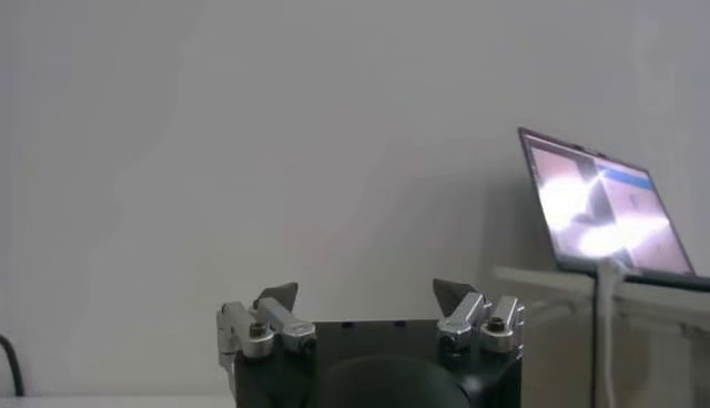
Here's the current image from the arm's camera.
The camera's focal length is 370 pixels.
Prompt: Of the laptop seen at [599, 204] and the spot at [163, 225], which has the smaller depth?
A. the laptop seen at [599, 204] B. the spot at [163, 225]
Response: B.

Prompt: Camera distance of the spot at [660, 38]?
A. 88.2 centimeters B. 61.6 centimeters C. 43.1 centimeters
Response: A.

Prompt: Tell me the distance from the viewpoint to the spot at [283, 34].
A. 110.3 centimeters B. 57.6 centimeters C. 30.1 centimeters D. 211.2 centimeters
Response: B.

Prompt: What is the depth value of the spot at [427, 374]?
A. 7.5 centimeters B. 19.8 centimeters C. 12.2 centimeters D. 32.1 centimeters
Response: C.

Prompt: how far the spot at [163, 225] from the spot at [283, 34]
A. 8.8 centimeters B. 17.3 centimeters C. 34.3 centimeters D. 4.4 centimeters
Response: C.

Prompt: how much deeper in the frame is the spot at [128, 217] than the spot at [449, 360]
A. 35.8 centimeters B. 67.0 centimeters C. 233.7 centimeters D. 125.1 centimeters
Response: A.

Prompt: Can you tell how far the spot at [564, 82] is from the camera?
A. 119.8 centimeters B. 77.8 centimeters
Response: B.

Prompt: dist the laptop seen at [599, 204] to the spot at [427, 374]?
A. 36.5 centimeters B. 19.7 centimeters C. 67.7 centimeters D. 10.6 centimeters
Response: C.

